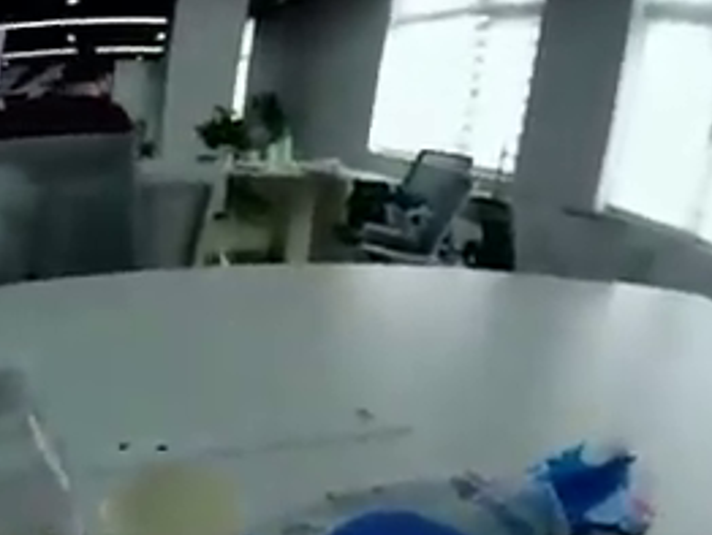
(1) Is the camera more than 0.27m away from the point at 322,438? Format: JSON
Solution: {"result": true}
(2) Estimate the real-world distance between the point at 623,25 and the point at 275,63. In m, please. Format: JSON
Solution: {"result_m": 4.35}
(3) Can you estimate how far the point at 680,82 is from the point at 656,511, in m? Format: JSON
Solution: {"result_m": 2.41}
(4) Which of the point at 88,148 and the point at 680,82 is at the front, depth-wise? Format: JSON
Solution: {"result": "point at 88,148"}
